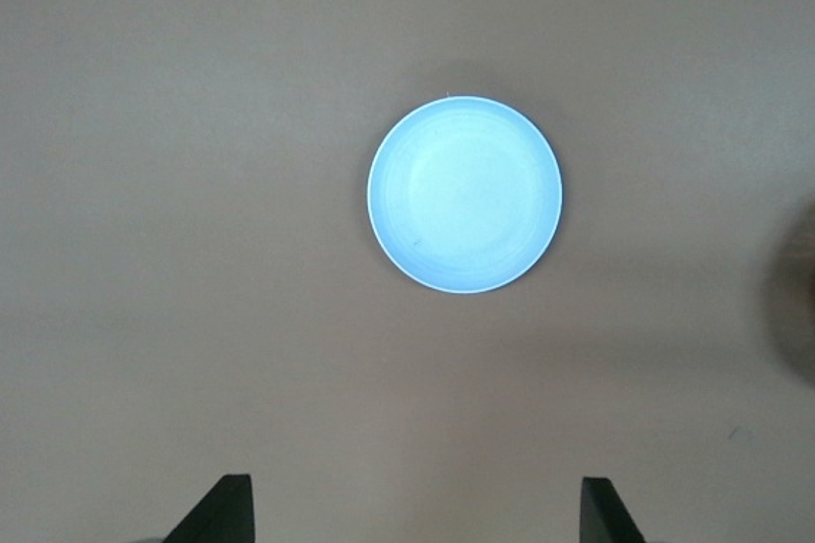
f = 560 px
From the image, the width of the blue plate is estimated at 20.0 cm.
